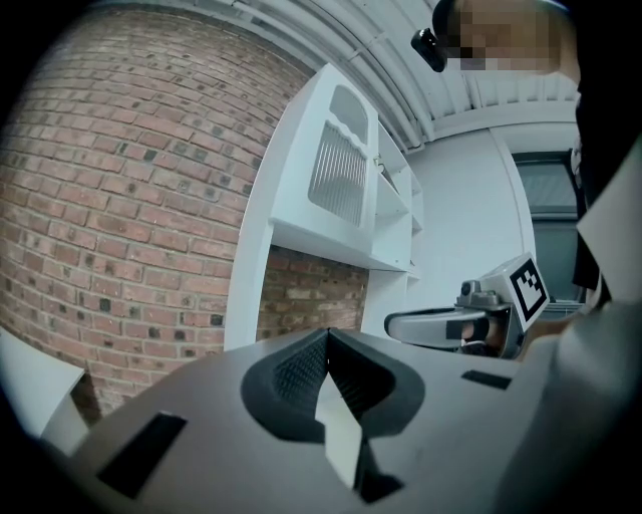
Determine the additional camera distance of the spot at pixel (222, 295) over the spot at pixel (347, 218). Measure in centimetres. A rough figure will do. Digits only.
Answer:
7
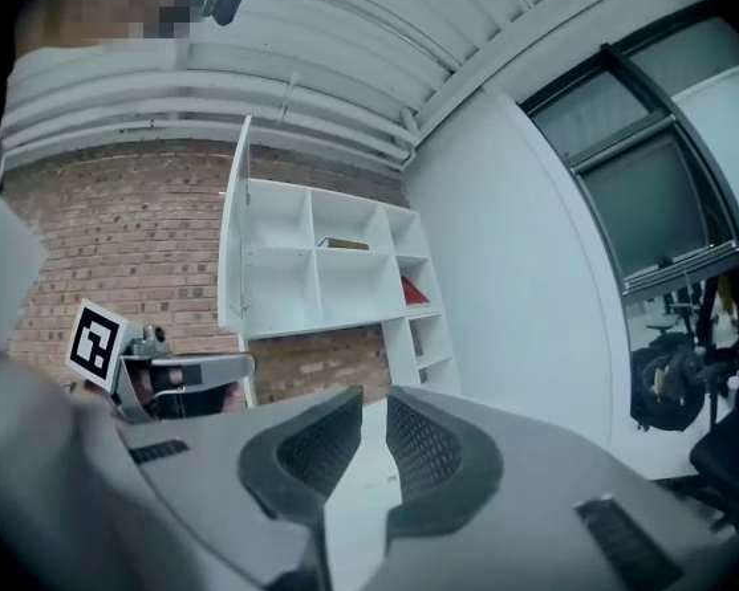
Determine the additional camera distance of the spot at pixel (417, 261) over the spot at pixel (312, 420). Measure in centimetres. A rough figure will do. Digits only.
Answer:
109
